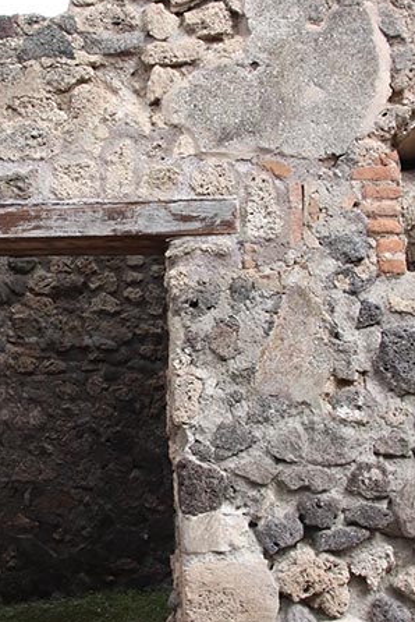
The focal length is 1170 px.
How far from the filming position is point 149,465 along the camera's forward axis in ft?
22.8

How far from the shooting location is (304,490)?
3927mm

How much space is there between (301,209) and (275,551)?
3.79 ft

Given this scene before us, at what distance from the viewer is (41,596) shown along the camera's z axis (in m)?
6.81

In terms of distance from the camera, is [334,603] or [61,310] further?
[61,310]

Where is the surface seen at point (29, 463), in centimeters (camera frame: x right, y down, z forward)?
(-104, 90, 684)

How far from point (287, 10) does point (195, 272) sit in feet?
3.26

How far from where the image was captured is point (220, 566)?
12.7 ft

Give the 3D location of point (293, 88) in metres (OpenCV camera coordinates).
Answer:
(0.30, -0.78, 4.10)

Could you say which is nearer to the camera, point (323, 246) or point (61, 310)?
point (323, 246)

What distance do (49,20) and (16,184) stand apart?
60cm

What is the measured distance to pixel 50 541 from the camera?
6819 mm

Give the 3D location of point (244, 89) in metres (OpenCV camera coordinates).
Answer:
(0.13, -0.77, 4.09)

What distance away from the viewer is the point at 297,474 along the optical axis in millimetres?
3926

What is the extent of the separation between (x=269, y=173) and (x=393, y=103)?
0.51m

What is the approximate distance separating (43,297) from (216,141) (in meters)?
3.14

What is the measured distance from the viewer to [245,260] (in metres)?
4.02

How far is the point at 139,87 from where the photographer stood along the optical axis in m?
4.10

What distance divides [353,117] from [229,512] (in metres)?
1.42

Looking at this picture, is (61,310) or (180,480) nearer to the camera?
(180,480)

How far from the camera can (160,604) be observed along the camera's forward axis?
21.7 ft
